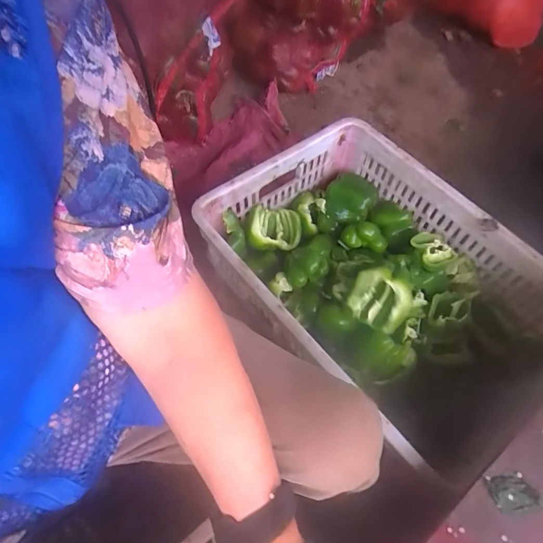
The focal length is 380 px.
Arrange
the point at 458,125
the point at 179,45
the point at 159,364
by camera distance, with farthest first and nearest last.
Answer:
1. the point at 458,125
2. the point at 179,45
3. the point at 159,364

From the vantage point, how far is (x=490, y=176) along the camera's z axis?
1.243m

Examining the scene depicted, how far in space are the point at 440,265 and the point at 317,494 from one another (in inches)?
17.35

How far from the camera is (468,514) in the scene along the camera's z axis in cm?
35.0

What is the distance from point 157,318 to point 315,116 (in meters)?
1.082

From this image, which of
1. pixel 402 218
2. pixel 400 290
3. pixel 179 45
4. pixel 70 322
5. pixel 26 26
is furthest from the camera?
pixel 179 45

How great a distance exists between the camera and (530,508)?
1.153ft

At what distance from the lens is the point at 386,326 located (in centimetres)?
51.5

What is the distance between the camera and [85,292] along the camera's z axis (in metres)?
0.219

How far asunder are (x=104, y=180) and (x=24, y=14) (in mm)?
71

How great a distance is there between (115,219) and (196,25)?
0.750 meters

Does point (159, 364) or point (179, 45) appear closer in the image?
point (159, 364)

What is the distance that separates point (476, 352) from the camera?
579mm

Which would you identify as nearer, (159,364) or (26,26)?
(26,26)

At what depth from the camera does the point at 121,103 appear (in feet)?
0.637

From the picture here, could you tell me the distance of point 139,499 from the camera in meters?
0.652

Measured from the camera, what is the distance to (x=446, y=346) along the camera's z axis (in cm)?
58.2

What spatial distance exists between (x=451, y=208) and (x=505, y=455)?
38.3 centimetres

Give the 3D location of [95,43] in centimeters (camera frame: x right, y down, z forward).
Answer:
(-7.7, -10.0, 16.8)

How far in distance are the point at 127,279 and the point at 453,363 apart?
52.0cm

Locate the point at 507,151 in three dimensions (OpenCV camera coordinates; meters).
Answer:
(0.713, -0.362, 1.161)

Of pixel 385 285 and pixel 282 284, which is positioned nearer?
pixel 385 285

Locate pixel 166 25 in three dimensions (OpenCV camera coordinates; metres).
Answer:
(-0.222, -0.518, 0.810)
